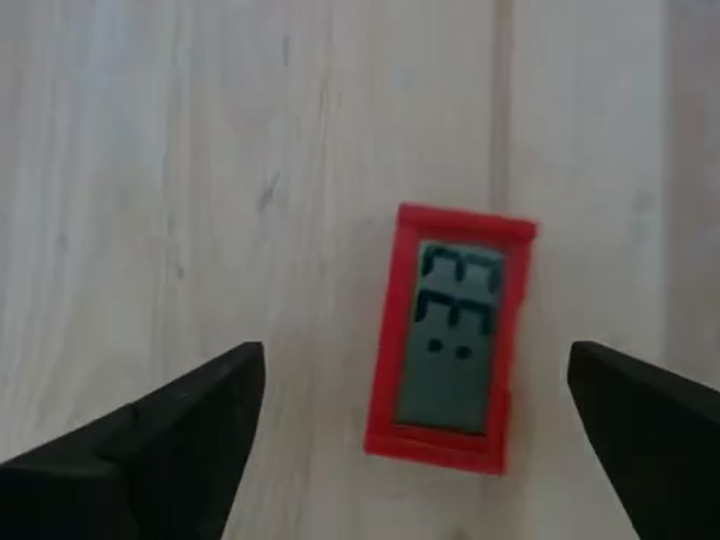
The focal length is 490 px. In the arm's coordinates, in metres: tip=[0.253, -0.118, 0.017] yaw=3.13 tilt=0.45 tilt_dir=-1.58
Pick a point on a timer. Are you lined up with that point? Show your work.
Timer: pixel (452, 339)
Where the gripper would land: (411, 355)
Gap right in the picture: about 0.010 m
Gap up in the picture: about 0.004 m
Picture right, in the arm's axes = (cos(yaw), sin(yaw)) = (cos(3.13), sin(3.13)) = (-1.000, 0.012)
Picture up, in the arm's axes = (-sin(yaw), cos(yaw)) = (-0.012, -1.000)
Move = gap right * picture right + gap up * picture up = 0.010 * (-1.000, 0.012) + 0.004 * (-0.012, -1.000) = (-0.010, -0.004) m
New position = tip + move = (0.253, -0.118) + (-0.010, -0.004) = (0.243, -0.122) m
Distance to move = sqrt((-0.010)^2 + (-0.004)^2) = 0.011 m
Lined up (within 0.02 m)? 0.011 < 0.02, so yes
